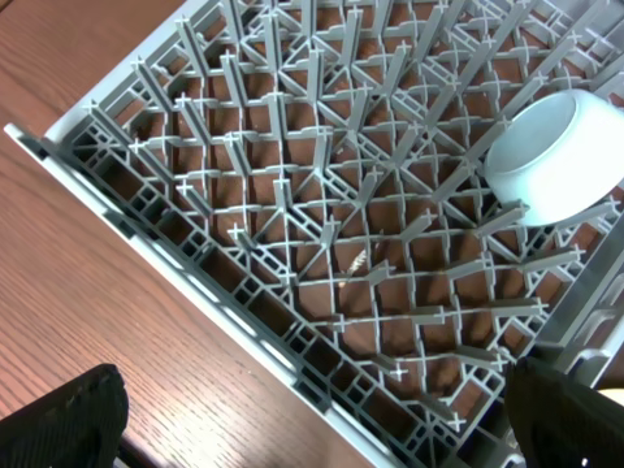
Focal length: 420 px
Farther one, the point at 198,66 or the point at 463,450? Answer in a sentence. -> The point at 198,66 is further away.
Quick one: depth of the point at 247,130 (cm)? Answer in a sentence. -> It's 41.7 cm away.
How far away does the point at 152,202 sit from the point where this was shot (cm)? Tell me briefly. -> About 40.1 cm from the camera.
